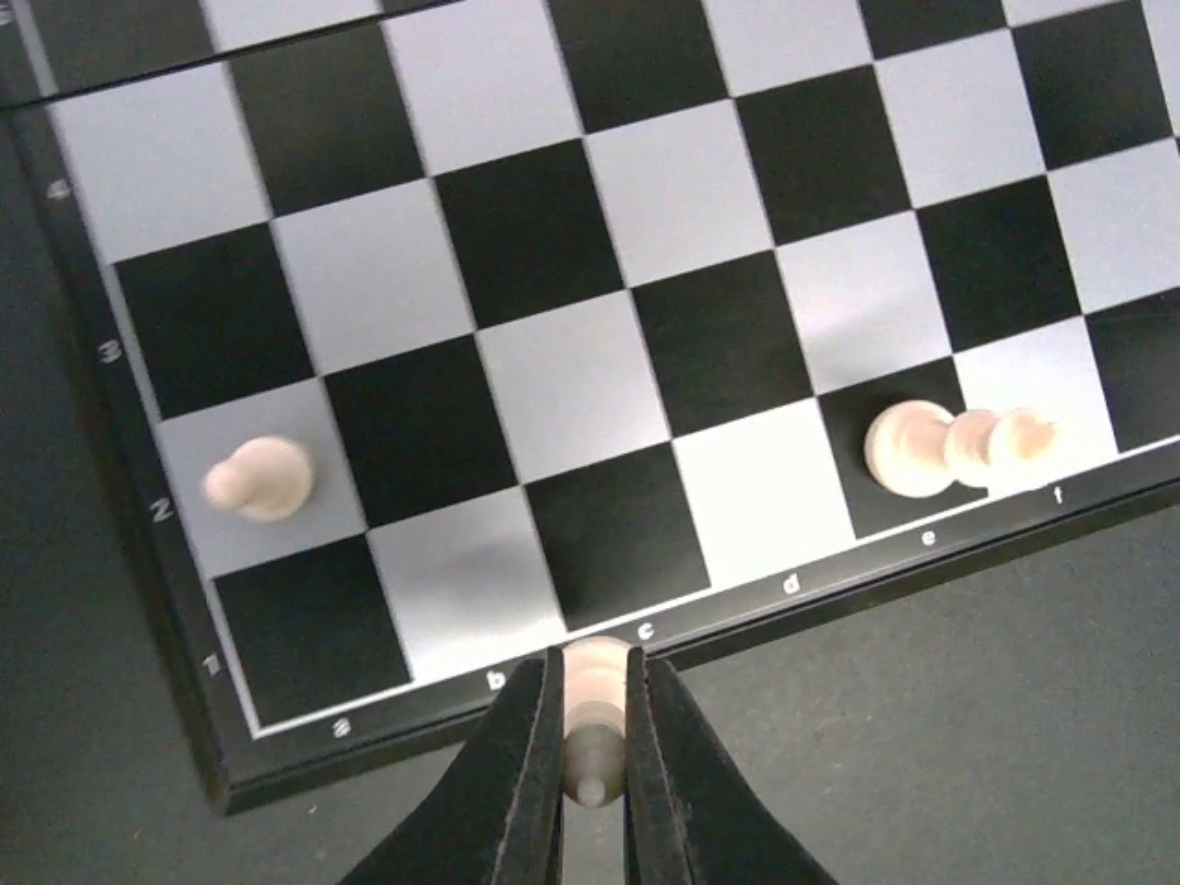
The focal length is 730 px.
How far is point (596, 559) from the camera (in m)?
0.145
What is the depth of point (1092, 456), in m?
0.155
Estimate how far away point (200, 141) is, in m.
0.137
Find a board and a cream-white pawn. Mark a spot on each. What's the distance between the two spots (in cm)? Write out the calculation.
Board: pixel (579, 277), depth ~ 14.4 cm
Cream-white pawn: pixel (264, 480), depth ~ 12.6 cm
Difference in the image plane ~ 6.8 cm
Depth difference = 14.4 - 12.6 = 1.8 cm
Distance = sqrt(difference in the image plane**2 + depth difference**2) = sqrt(6.8**2 + 1.8**2) = 7.0 cm
